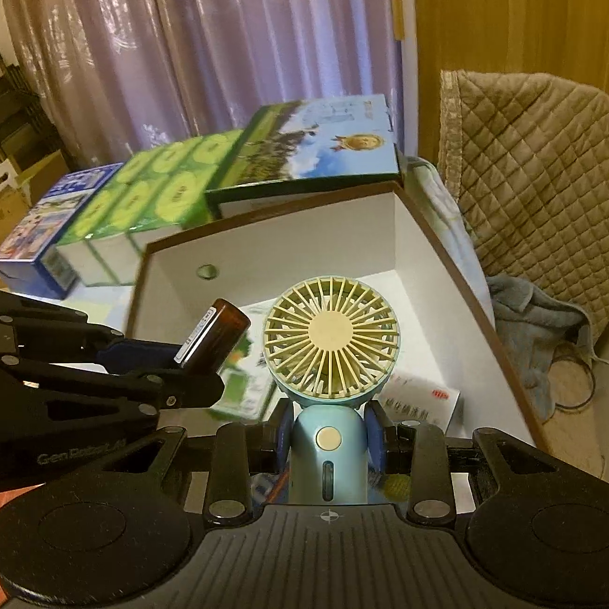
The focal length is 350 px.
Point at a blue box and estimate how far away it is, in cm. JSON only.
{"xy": [29, 263], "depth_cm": 38.6}
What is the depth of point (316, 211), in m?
0.307
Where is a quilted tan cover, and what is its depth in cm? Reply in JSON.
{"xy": [557, 180], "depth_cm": 40.0}
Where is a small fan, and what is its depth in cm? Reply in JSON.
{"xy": [330, 337], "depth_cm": 13.9}
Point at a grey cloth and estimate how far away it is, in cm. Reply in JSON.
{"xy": [534, 322], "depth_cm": 53.2}
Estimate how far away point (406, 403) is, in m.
0.251
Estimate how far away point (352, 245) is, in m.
0.347
